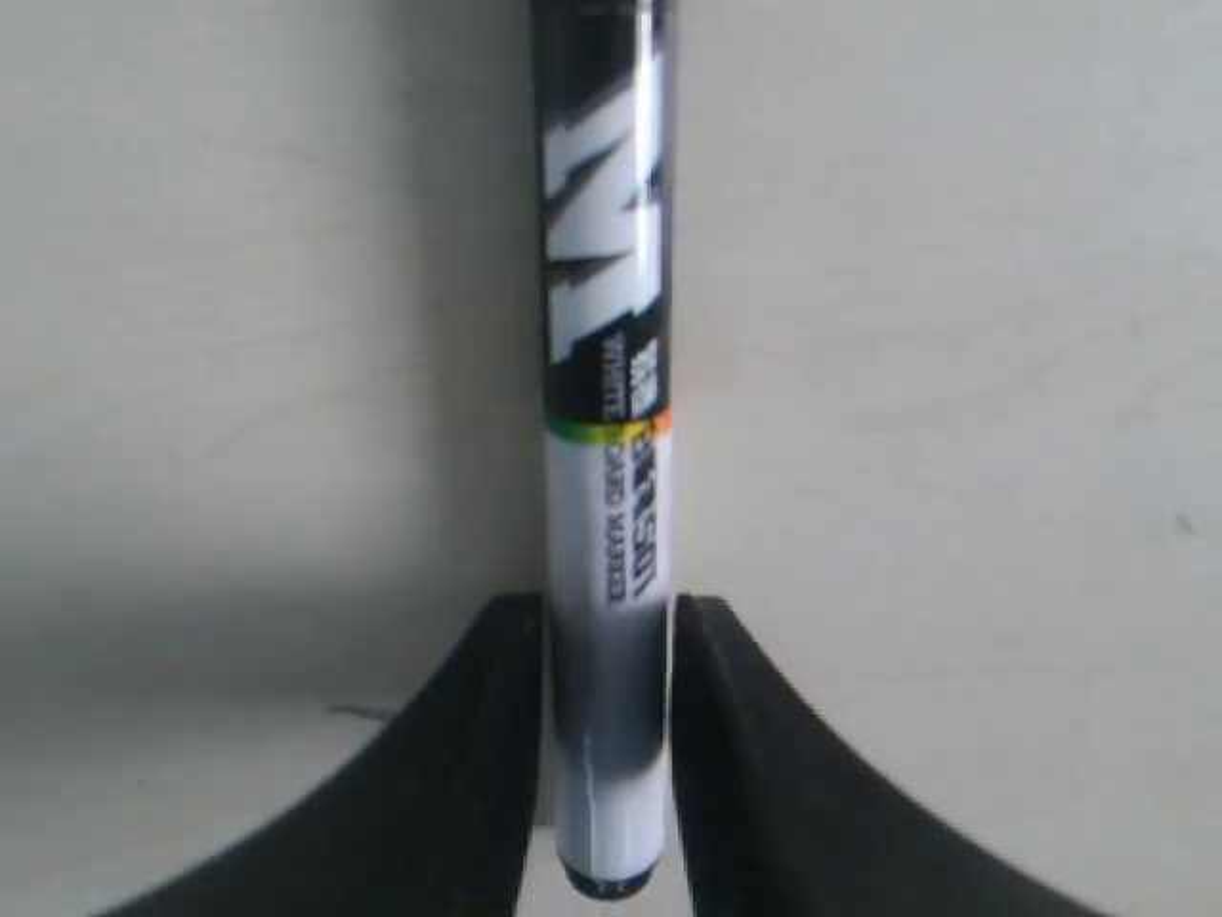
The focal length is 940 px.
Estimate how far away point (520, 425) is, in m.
0.12
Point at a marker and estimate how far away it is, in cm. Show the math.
Pixel: (608, 476)
Edges: (547, 450), (671, 450)
Size in pixels = 671 - 547 = 124 px
Actual size ~ 1.3 cm
Distance from the camera = focal length * actual size / size in pixels = 940 * 1.3 / 124 = 9.9 cm
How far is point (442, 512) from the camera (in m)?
0.12
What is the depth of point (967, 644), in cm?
13.3
